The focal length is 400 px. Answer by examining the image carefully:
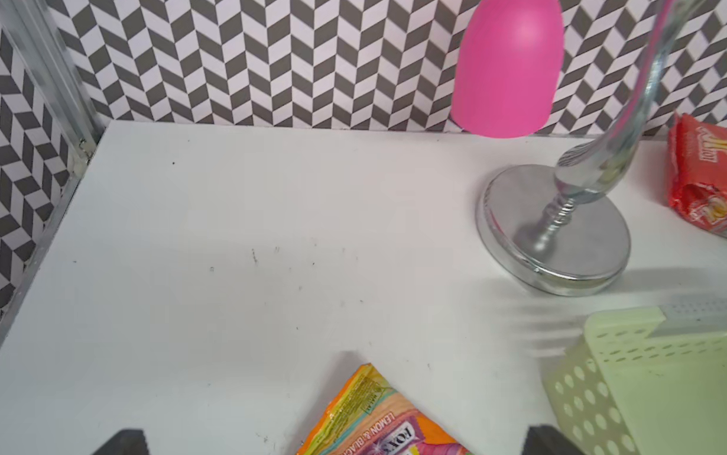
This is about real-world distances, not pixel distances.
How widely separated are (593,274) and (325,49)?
1.102 ft

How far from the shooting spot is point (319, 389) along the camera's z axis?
0.322 meters

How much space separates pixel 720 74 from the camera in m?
0.509

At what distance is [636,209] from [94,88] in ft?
2.126

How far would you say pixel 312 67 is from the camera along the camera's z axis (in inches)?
17.39

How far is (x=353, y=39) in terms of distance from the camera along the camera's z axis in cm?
42.3

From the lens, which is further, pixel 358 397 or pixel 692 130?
pixel 692 130

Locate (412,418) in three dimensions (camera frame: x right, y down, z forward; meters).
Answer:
(0.034, 0.134, 0.312)

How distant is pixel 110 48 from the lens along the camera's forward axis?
404 mm

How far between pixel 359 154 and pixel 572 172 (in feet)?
0.735

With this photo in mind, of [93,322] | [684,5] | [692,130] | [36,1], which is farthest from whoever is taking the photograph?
[692,130]

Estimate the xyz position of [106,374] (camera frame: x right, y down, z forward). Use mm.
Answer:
(-209, 112, 302)

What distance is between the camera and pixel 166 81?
437mm

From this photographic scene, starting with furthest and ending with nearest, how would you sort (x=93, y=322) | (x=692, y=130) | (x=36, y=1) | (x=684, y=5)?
(x=692, y=130) > (x=36, y=1) > (x=93, y=322) > (x=684, y=5)

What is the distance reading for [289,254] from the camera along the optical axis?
392 millimetres

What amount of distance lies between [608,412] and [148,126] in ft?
1.701

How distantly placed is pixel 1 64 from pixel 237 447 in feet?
1.351

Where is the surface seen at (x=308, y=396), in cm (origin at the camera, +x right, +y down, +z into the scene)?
(-4.6, 12.5, 31.8)

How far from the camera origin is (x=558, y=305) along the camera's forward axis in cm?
40.3

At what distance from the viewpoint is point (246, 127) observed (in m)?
0.492

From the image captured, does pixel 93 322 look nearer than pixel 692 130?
Yes

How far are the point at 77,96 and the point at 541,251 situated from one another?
536 mm

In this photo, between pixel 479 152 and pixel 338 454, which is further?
pixel 479 152
